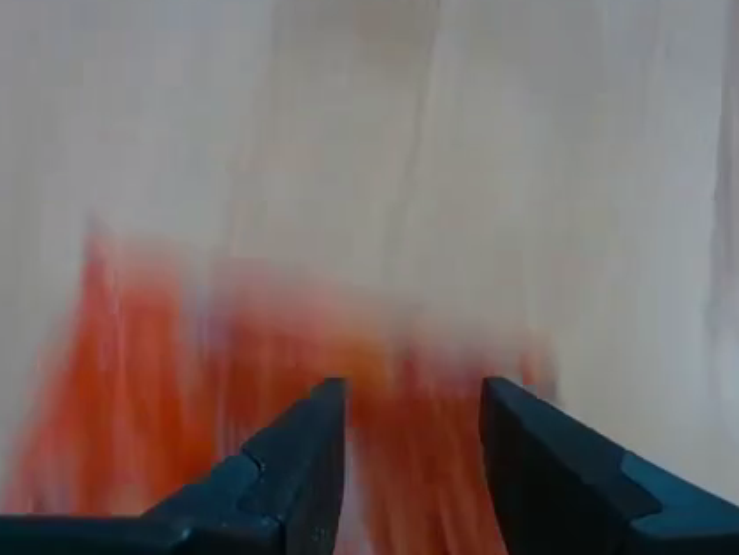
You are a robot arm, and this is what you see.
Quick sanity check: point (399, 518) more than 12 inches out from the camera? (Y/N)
N
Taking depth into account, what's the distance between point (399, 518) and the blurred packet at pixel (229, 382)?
~2 inches
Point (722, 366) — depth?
6 inches, roughly.
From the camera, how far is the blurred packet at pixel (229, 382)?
I'd estimate 6 inches.
